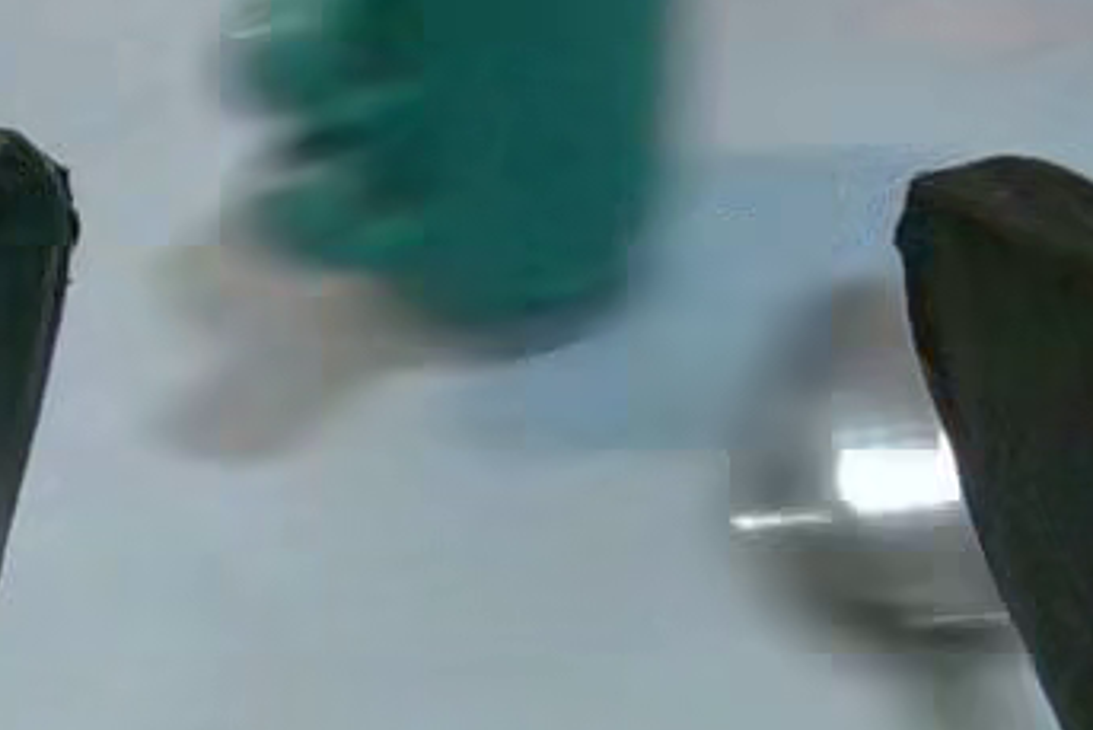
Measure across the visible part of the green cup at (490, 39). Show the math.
True size ≈ 7.0 cm
Opposite edges: (251, 21), (664, 52)
Apparent size = √((664 − 251)² + (52 − 21)²) = 414 px
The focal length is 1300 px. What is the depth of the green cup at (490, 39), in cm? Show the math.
Distance = focal length × true size / apparent size = 1300 × 7.0 / 414 = 22.0 cm
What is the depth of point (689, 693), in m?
0.16
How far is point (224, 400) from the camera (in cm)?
22.1
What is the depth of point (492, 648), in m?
0.17
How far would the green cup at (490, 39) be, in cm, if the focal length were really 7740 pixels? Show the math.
Distance = focal length × true size / apparent size = 7740 × 7.0 / 414 = 130.9 cm
